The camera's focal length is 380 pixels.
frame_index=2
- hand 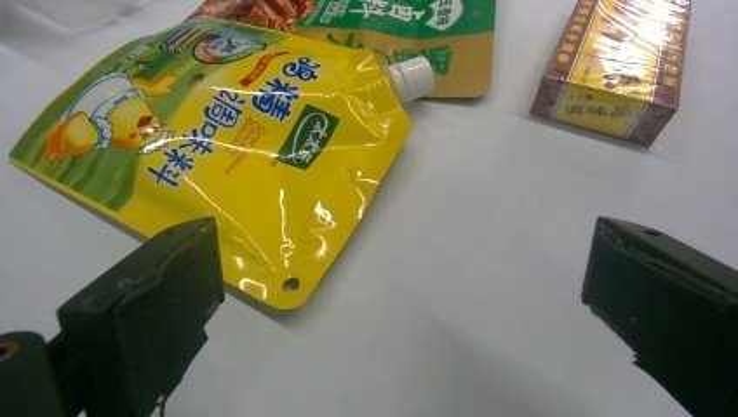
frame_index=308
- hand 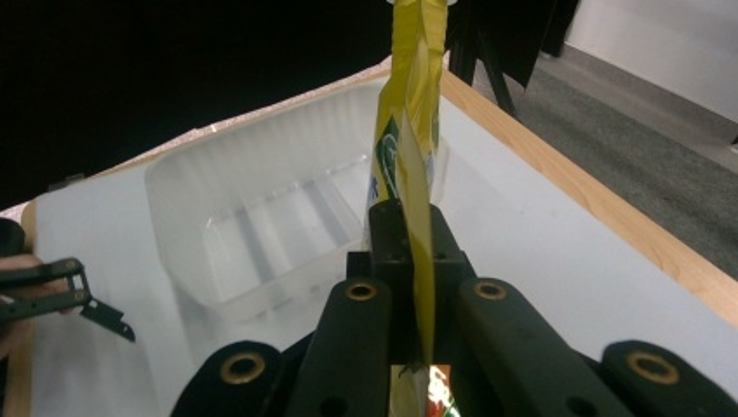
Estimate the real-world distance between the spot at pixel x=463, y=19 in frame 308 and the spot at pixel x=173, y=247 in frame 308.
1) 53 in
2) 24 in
1
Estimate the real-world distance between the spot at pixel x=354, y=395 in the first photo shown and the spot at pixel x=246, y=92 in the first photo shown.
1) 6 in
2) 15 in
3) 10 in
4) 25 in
1
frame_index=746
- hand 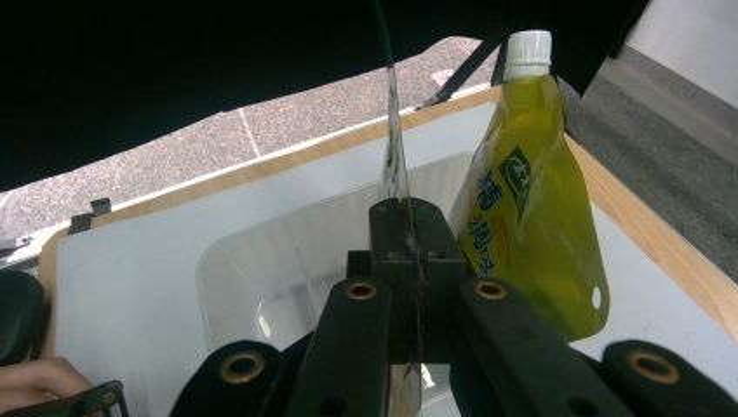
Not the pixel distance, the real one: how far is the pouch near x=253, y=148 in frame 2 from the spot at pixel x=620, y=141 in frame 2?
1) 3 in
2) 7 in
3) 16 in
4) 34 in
2
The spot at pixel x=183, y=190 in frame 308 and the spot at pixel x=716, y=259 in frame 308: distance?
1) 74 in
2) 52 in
2
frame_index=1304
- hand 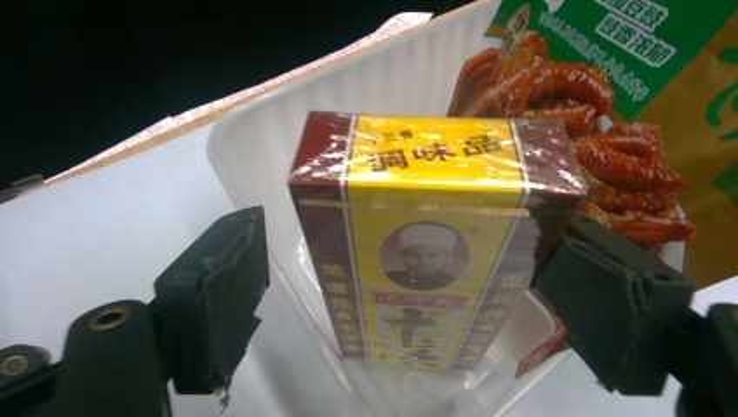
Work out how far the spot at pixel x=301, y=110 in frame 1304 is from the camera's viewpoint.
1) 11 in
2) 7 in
2
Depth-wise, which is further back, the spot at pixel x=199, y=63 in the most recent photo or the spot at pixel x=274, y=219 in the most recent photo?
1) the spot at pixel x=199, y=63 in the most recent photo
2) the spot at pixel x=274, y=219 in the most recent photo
1
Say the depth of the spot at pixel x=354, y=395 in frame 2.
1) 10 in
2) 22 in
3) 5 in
3
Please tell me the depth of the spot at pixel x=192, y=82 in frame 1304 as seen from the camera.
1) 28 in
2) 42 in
2
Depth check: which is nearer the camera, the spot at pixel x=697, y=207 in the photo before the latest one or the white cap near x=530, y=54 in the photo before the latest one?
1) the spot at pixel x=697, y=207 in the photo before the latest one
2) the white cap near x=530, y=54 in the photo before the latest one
2
